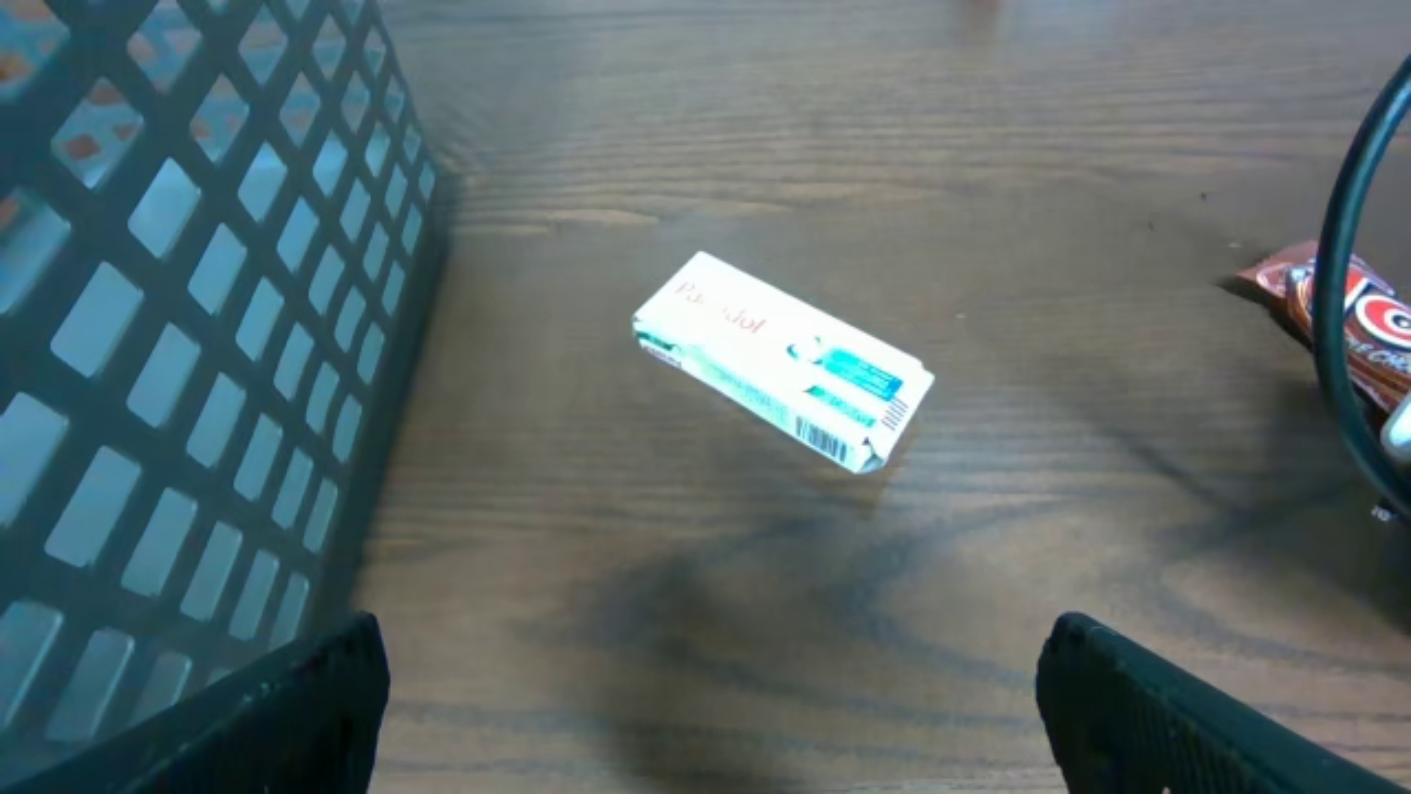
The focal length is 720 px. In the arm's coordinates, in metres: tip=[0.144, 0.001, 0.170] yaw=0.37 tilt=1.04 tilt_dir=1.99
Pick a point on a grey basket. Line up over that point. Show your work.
Grey basket: at (223, 250)
Where the gripper would land: (752, 785)
Error right in the image ≈ -0.144 m
Error up in the image ≈ 0.123 m
Image right, in the arm's axes = (cos(yaw), sin(yaw)) = (cos(0.37), sin(0.37)) = (0.932, 0.362)
Image up, in the arm's axes = (-sin(yaw), cos(yaw)) = (-0.362, 0.932)
Move = error right * image right + error up * image up = -0.144 * (0.932, 0.362) + 0.123 * (-0.362, 0.932) = (-0.179, 0.063) m
Goal = tip + move = (0.144, 0.001) + (-0.179, 0.063) = (-0.035, 0.064) m
Length of the move = sqrt((-0.179)^2 + 0.063^2) = 0.190 m
Lined up to begin with (within 0.02 m)? 0.190 >= 0.02, so no
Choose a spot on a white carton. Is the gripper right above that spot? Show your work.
White carton: at (825, 382)
Where the gripper would land: (752, 785)
Error right in the image ≈ 0.035 m
Error up in the image ≈ 0.148 m
Image right, in the arm's axes = (cos(yaw), sin(yaw)) = (cos(0.37), sin(0.37)) = (0.932, 0.362)
Image up, in the arm's axes = (-sin(yaw), cos(yaw)) = (-0.362, 0.932)
Move = error right * image right + error up * image up = 0.035 * (0.932, 0.362) + 0.148 * (-0.362, 0.932) = (-0.021, 0.151) m
Goal = tip + move = (0.144, 0.001) + (-0.021, 0.151) = (0.123, 0.152) m
Length of the move = sqrt((-0.021)^2 + 0.151^2) = 0.152 m
Lined up (within 0.02 m)? 0.152 >= 0.02, so no
